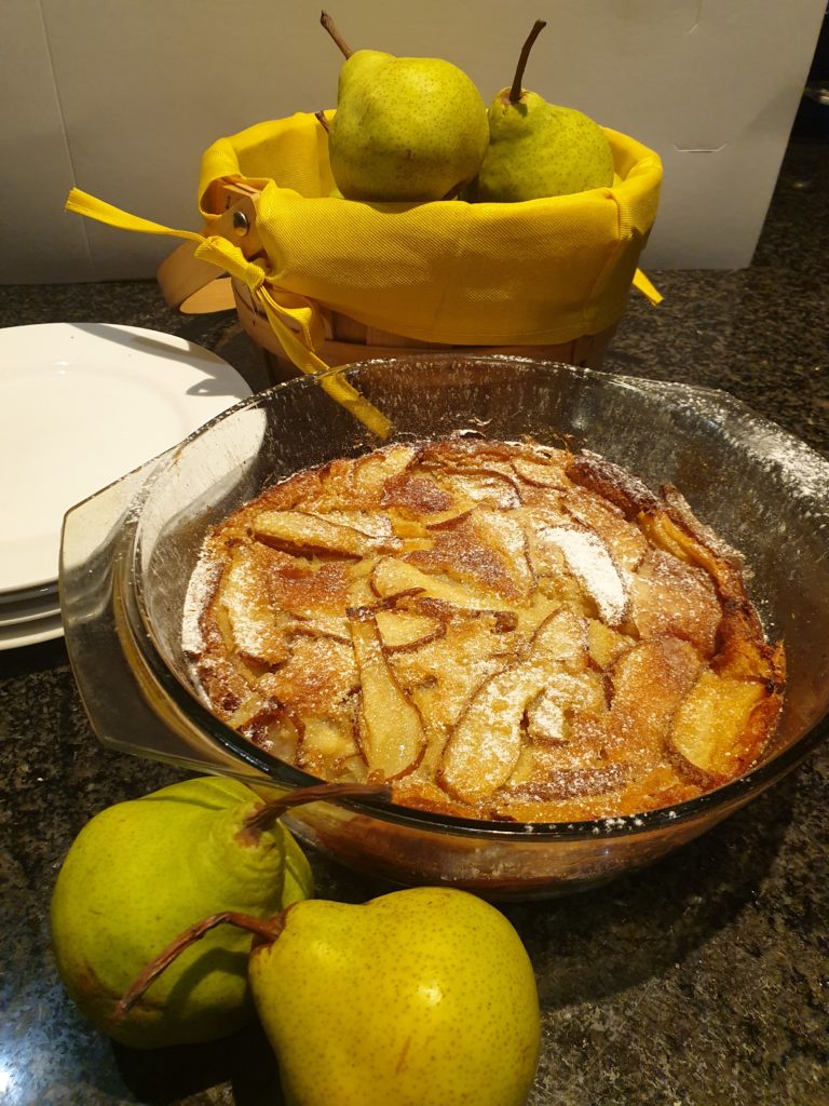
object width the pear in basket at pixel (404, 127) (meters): 0.068
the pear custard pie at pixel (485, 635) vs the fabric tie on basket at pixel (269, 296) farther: fabric tie on basket
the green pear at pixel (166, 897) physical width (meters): 0.079
